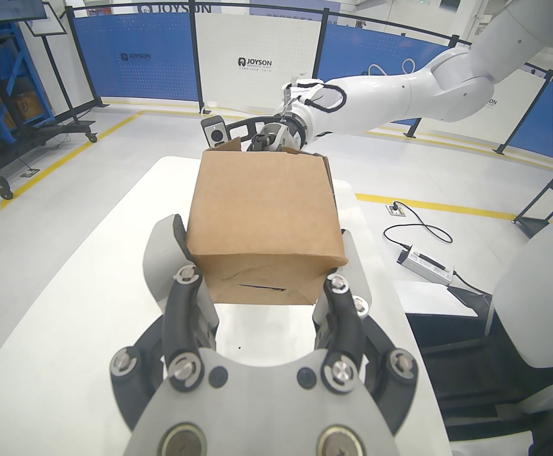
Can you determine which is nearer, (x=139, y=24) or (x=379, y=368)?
(x=379, y=368)

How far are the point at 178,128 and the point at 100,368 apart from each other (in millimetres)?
2641

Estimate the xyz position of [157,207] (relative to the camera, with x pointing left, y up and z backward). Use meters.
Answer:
(0.247, 0.057, -0.470)

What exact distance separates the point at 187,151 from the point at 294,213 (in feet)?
7.09

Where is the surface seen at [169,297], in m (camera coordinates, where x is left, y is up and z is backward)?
(0.037, -0.025, -0.078)

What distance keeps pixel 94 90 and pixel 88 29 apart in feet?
2.45

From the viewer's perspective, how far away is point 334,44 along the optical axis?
215.2cm

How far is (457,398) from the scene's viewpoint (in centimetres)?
49.1

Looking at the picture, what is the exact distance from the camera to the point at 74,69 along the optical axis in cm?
233.2

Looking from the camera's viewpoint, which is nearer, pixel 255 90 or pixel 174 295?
pixel 174 295

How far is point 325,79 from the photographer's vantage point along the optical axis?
7.860 ft

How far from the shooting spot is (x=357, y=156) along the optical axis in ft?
7.23

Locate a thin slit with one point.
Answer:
(259, 285)

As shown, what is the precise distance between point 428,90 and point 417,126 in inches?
127.39

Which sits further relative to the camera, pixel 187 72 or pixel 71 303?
pixel 187 72

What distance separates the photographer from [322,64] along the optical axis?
7.515 feet

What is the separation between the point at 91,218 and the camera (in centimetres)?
127.2

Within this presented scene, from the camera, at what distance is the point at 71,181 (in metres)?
1.53
